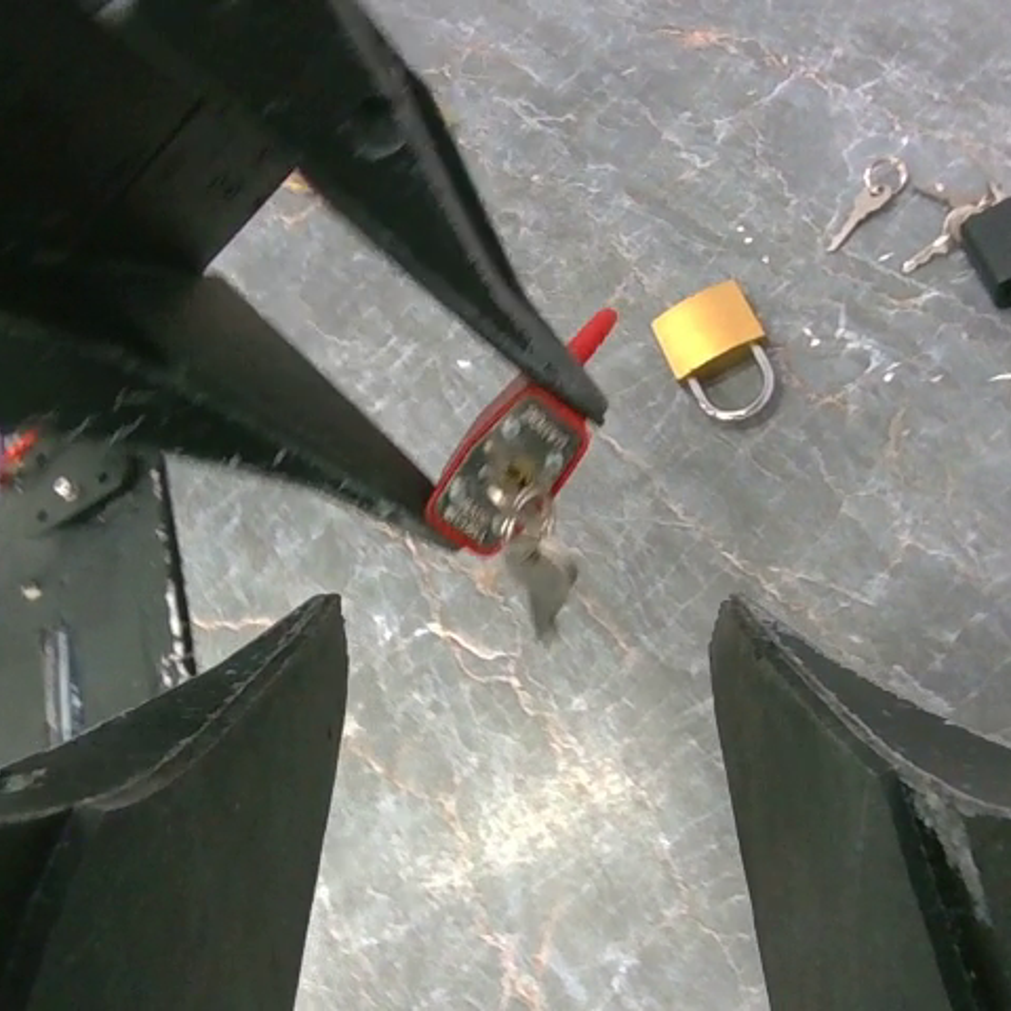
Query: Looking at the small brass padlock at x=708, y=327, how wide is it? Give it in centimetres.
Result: 3.5 centimetres
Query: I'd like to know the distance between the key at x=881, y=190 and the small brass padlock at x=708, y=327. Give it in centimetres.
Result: 8.8 centimetres
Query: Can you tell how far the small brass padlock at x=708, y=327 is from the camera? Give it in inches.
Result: 13.6 inches
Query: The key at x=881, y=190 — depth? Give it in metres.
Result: 0.353 metres
